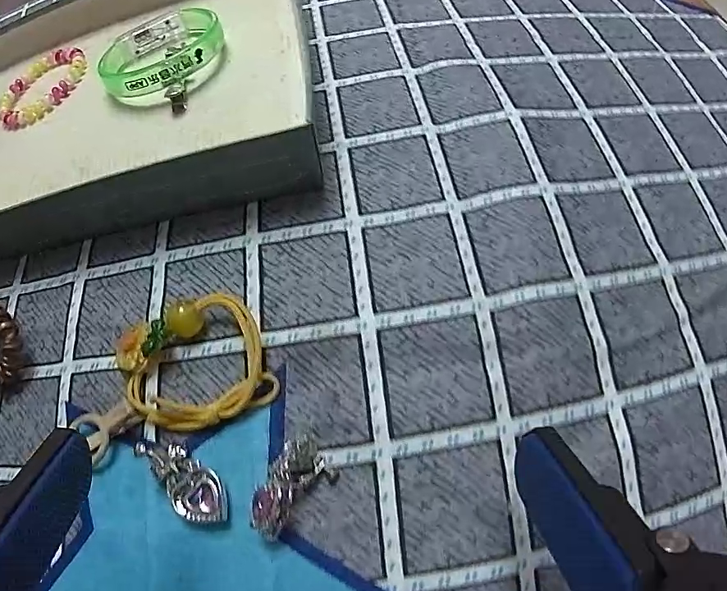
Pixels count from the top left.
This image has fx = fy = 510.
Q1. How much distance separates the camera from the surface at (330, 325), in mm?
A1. 171 millimeters

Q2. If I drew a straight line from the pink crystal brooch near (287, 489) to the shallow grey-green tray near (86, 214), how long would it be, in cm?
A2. 13.7 centimeters

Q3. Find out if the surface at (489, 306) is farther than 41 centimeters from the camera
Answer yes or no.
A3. No

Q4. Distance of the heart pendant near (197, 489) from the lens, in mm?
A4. 145 millimeters

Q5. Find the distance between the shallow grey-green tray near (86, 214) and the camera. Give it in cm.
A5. 18.5 centimeters

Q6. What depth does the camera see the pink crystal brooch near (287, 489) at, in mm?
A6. 142 millimeters

